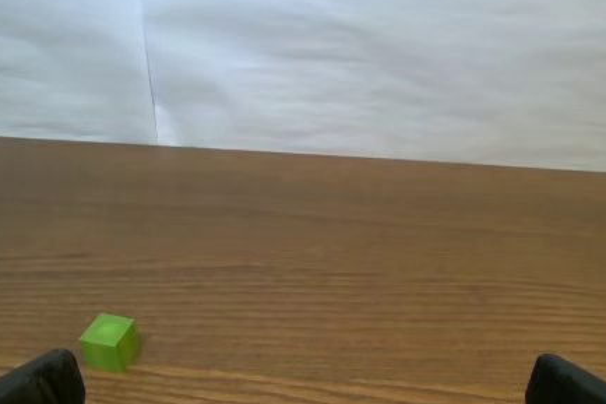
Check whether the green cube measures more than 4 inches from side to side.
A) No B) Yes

A

